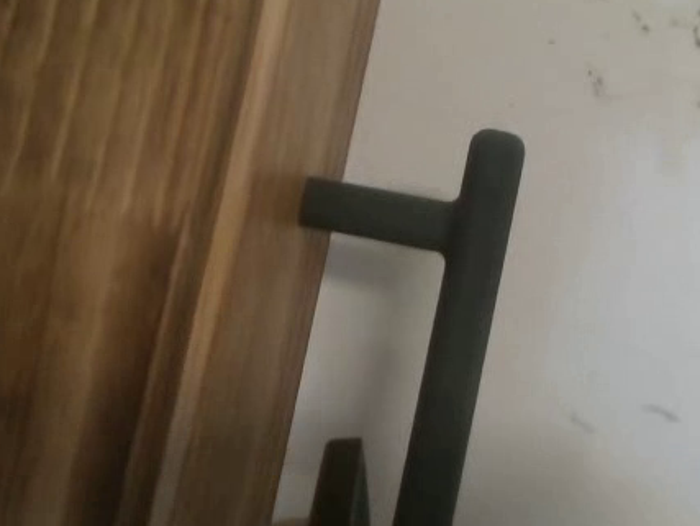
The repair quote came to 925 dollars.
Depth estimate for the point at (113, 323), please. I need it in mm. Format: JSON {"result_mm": 191}
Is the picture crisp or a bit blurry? A bit blurry
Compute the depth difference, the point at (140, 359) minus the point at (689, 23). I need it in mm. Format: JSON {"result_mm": -125}
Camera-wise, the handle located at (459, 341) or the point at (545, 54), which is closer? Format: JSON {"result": "handle located at (459, 341)"}
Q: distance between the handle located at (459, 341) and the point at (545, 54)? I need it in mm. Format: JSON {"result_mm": 115}
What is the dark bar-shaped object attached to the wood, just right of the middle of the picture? It is a dark handle.
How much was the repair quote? 925 dollars
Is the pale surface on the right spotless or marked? Marked with dark smudges
